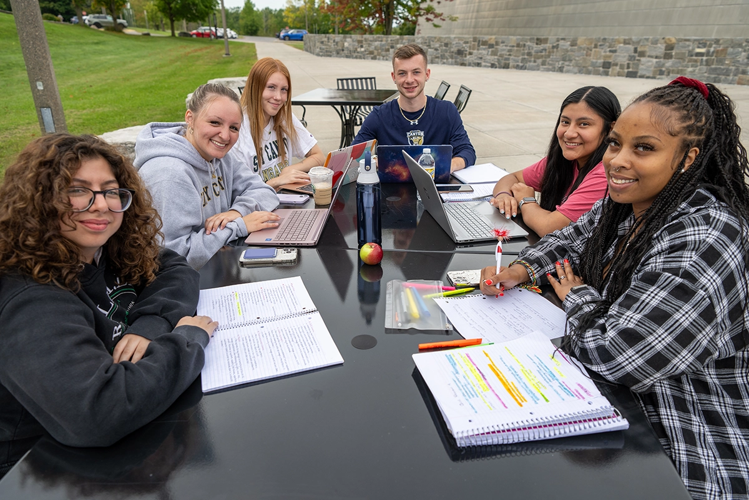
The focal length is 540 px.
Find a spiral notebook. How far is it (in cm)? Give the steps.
Location: (514, 393)
Edges: (424, 379), (628, 423)
Span in pixels = √((628 − 424)² + (423 − 379)²) = 209 px
Actual span ≈ 32.1 cm
Distance = focal length × actual span ÷ span in pixels = 540 × 32.1 ÷ 209 = 82.9 cm
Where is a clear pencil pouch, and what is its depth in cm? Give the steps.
Location: (414, 305)
Edges: (386, 297), (452, 324)
Span in pixels = √((452 − 386)² + (324 − 297)²) = 71 px
Actual span ≈ 14.3 cm
Distance = focal length × actual span ÷ span in pixels = 540 × 14.3 ÷ 71 = 108.8 cm
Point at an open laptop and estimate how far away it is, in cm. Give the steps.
Location: (460, 212)
Edges: (401, 154), (524, 236)
Span in pixels = √((524 − 401)² + (236 − 154)²) = 148 px
Actual span ≈ 41.6 cm
Distance = focal length × actual span ÷ span in pixels = 540 × 41.6 ÷ 148 = 151.8 cm
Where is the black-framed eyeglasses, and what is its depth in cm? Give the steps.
Location: (109, 195)
Edges: (68, 196), (132, 199)
Span in pixels = √((132 − 68)² + (199 − 196)²) = 64 px
Actual span ≈ 11.3 cm
Distance = focal length × actual span ÷ span in pixels = 540 × 11.3 ÷ 64 = 95.3 cm
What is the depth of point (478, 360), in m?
0.90
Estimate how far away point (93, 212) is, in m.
0.93
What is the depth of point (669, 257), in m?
0.89
